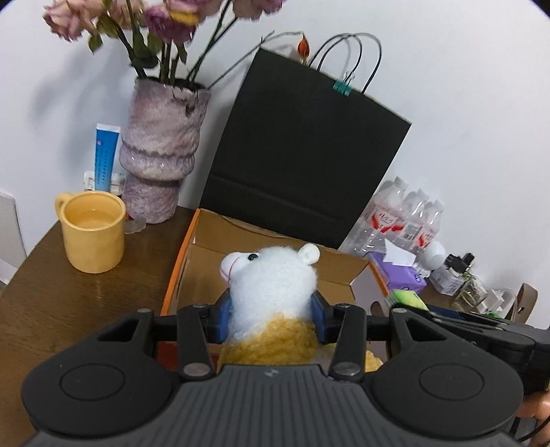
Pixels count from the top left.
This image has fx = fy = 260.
point x=247, y=124 depth (from camera) = 33.1 centimeters
range point x=133, y=158 to point x=247, y=124 = 17.6 centimeters
greater camera distance (point x=300, y=271, point x=457, y=290) = Point x=457, y=290
